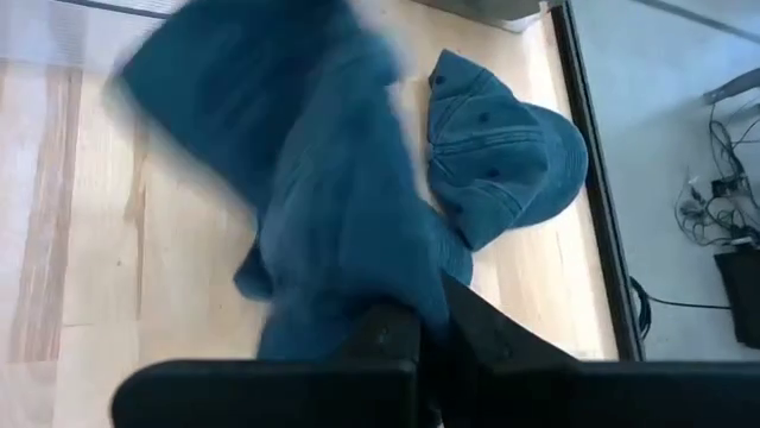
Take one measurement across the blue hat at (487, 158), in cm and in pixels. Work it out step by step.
Actual size ≈ 14.2 cm
Opposite edges: (449, 221), (522, 102)
Size in pixels = √((522 − 449)² + (221 − 102)²) = 140 px
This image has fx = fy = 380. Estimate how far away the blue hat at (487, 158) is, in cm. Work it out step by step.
Depth = focal length × actual size ÷ size in pixels = 380 × 14.2 ÷ 140 = 38.5 cm
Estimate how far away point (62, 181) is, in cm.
28.4
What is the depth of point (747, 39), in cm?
255.7
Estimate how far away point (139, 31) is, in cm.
32.8
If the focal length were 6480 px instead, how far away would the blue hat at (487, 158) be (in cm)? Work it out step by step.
Depth = focal length × actual size ÷ size in pixels = 6480 × 14.2 ÷ 140 = 657.3 cm
